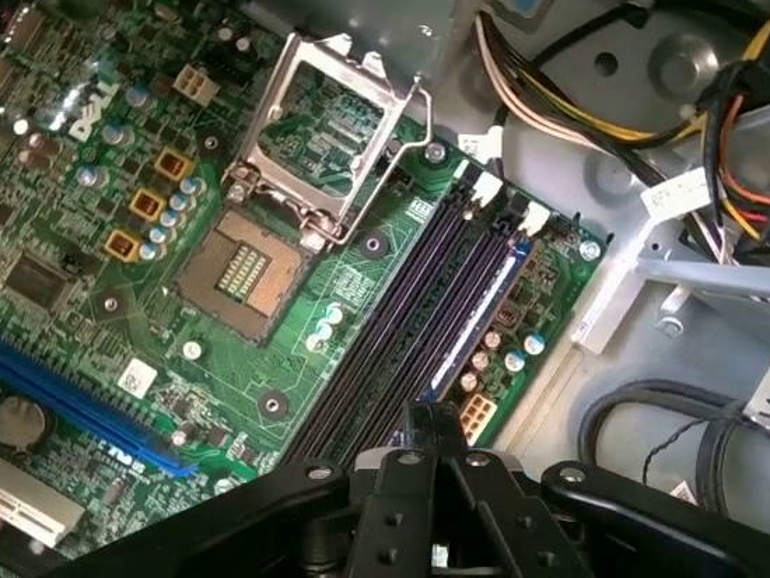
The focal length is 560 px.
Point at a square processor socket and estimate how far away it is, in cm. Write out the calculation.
Position in the image: (244, 273)
Edges: (199, 247), (286, 301)
Size in the image = √((286 − 199)² + (301 − 247)²) = 102 px
True size ≈ 4.0 cm
Depth = focal length × true size ÷ size in the image = 560 × 4.0 ÷ 102 = 22.0 cm
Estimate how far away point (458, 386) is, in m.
0.210
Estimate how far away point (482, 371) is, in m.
0.216
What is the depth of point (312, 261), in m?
0.215
